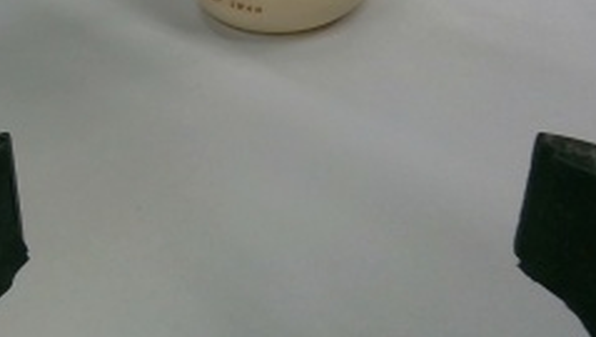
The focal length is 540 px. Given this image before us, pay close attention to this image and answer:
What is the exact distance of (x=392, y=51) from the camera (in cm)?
28.2

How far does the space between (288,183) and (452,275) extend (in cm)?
6.7

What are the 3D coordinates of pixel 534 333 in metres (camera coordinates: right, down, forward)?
(0.070, 0.049, 0.178)

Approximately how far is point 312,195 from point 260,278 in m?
0.04

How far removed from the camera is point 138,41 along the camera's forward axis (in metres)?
0.29

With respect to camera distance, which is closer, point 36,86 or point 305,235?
point 305,235

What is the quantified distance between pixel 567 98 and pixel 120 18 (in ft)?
0.77

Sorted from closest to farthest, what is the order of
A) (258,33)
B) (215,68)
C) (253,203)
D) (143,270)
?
(143,270) → (253,203) → (215,68) → (258,33)

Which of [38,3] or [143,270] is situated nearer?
[143,270]

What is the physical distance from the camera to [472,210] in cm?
21.1

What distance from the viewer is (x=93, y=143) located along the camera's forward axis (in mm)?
230

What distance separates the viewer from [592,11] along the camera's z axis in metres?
0.31

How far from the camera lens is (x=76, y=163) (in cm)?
22.1

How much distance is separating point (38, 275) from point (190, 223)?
0.186 feet

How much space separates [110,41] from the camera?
287 mm

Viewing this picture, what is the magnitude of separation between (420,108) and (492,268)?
0.273 ft

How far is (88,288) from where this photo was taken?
0.18 meters

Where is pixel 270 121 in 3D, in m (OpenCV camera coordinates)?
(-0.013, -0.021, 0.242)

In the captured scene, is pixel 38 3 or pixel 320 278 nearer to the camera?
pixel 320 278

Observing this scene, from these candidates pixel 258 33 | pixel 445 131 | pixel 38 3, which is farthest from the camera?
pixel 38 3

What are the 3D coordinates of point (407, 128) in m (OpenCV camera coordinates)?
(0.046, -0.018, 0.242)

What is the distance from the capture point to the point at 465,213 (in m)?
0.21

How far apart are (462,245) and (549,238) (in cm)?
11.0
